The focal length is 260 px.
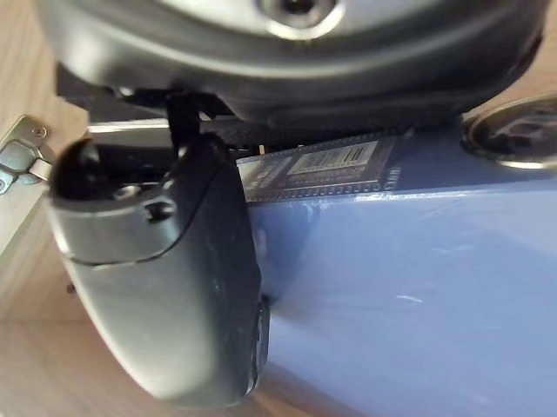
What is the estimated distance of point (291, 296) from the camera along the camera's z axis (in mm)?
94

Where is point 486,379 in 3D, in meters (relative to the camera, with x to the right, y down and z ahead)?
(0.064, 0.052, 0.082)

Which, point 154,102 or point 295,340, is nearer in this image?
point 154,102

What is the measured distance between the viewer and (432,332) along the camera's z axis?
8.0cm

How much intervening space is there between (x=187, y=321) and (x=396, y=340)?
68 mm

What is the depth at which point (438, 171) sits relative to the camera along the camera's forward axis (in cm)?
6.4

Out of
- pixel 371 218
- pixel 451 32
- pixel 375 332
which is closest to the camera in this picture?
pixel 451 32

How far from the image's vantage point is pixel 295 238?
0.081 metres

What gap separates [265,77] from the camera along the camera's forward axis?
0.047 meters

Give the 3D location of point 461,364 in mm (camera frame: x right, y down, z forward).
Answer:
(56, 48, 83)

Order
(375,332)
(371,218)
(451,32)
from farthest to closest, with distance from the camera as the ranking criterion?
(375,332) → (371,218) → (451,32)

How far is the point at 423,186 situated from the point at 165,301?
65 mm

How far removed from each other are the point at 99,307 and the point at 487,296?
0.095 m

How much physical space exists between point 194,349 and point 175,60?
0.065 metres

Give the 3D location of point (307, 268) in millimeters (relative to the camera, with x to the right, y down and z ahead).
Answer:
(8, 18, 85)

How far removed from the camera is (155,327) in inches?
2.47

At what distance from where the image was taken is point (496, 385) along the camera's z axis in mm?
82

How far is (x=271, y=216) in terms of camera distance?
0.266ft

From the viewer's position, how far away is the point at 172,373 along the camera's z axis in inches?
2.75

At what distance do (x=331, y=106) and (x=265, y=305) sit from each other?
2.79 inches

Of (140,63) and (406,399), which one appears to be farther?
(406,399)

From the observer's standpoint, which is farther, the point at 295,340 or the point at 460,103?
the point at 295,340

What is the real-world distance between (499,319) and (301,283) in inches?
2.16
